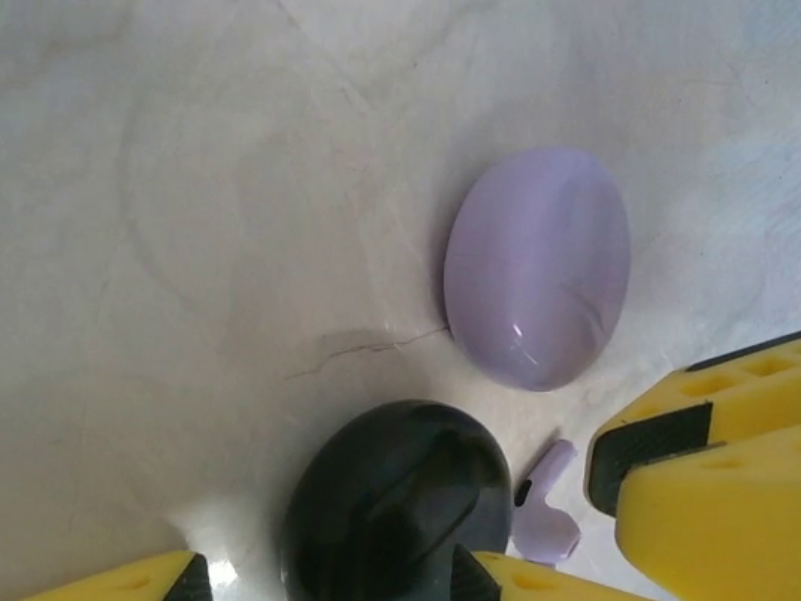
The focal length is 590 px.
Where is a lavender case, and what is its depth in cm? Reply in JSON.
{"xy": [537, 269], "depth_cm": 10.5}
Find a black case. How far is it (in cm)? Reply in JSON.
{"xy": [395, 531], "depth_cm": 9.4}
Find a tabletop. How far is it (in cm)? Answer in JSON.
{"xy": [81, 225], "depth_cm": 7.4}
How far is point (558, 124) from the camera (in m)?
0.135
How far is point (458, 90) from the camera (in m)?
0.112
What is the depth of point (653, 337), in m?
0.190
